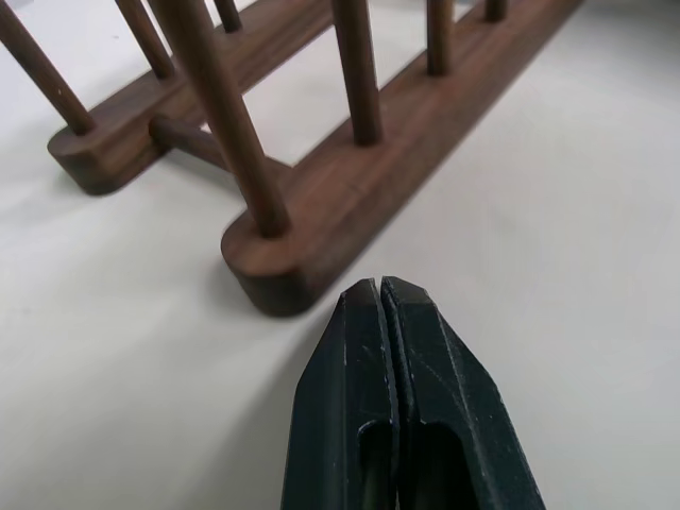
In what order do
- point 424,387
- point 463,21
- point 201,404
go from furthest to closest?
point 463,21 > point 201,404 > point 424,387

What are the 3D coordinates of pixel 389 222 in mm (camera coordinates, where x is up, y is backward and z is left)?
(10, -126, -15)

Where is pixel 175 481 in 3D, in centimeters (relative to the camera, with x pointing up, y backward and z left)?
(-4.8, -8.8, 3.5)

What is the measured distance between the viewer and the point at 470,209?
12.4cm

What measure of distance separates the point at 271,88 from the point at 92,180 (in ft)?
0.28

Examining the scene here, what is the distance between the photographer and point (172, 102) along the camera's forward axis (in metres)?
0.17

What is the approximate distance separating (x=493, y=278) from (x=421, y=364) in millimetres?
51

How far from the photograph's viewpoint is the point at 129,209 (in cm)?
15.7

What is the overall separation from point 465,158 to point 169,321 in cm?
10.4

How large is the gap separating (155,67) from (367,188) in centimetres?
11.8

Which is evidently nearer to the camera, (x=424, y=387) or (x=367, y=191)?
(x=424, y=387)

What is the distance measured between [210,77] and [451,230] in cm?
7.5

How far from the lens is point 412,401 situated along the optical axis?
0.06m

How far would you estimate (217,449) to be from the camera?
9.1 cm

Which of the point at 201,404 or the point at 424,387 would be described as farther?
the point at 201,404

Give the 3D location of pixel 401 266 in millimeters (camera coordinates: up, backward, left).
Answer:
(-3, -116, -17)

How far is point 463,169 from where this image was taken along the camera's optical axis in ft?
0.44

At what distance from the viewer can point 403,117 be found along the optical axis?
12.9 centimetres

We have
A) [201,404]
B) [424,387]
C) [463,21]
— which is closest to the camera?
[424,387]

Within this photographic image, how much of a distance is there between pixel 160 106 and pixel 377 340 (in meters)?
0.15

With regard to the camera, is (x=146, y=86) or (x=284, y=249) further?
(x=146, y=86)

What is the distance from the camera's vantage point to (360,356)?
0.07m

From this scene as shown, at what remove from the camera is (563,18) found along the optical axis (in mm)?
175
